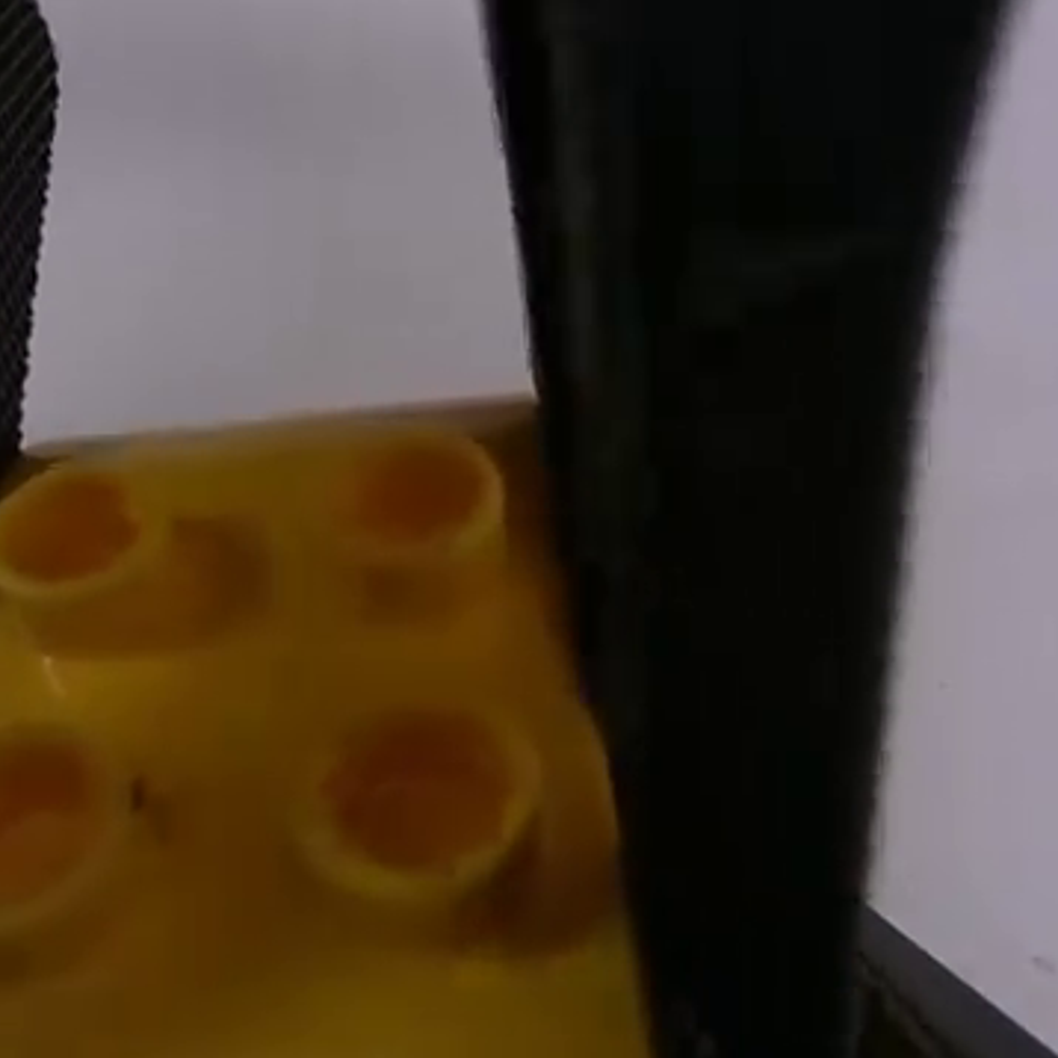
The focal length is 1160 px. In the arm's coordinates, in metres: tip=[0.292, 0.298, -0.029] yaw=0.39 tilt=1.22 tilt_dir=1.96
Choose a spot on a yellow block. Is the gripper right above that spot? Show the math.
Yellow block: at (237, 784)
Where the gripper would land: (420, 952)
Error right in the picture ≈ -0.008 m
Error up in the picture ≈ -0.010 m, after correcting for the viewing angle (in raw pixels, the point is above the landing spot)
Picture right, in the arm's axes = (cos(yaw), sin(yaw)) = (cos(0.39), sin(0.39)) = (0.925, 0.380)
Picture up, in the arm's axes = (-sin(yaw), cos(yaw)) = (-0.380, 0.925)
Move = error right × picture right + error up × picture up = -0.008 × (0.925, 0.380) + (-0.010) × (-0.380, 0.925) = (-0.004, -0.012) m
Goal = tip + move = (0.292, 0.298) + (-0.004, -0.012) = (0.288, 0.286) m
Length of the move = √((-0.004)² + (-0.012)²) = 0.013 m
Lined up (within 0.02 m)? 0.013 < 0.02, so yes
